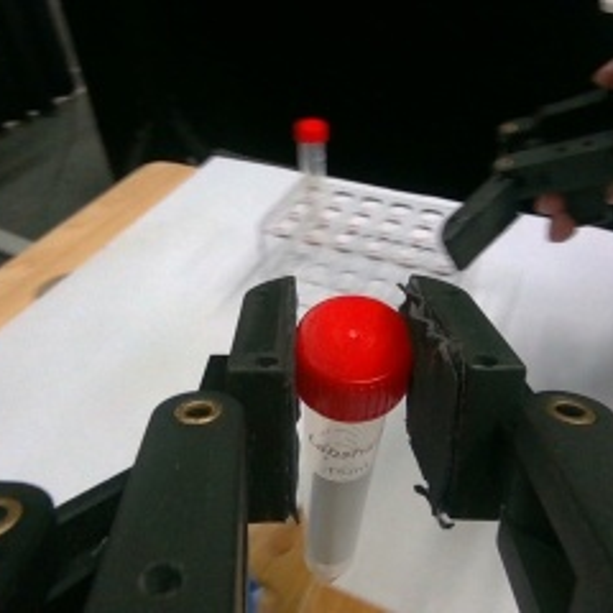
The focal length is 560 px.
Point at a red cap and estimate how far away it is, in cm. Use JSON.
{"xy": [353, 348], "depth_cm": 9.0}
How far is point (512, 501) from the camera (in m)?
0.073
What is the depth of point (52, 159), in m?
2.105
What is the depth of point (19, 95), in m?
2.294
